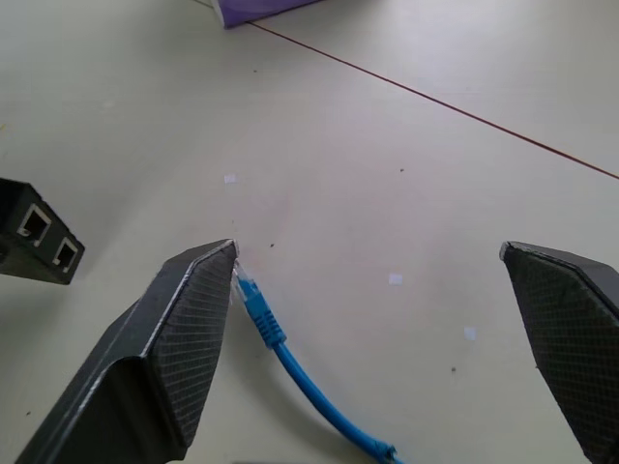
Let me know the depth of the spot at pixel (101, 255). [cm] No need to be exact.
The camera is 17 cm from the spot at pixel (101, 255).
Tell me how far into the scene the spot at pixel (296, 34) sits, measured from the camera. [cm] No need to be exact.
It's 26 cm away.
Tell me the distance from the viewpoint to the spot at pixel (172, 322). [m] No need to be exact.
The depth is 0.06 m.
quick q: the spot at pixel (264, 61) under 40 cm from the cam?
Yes.
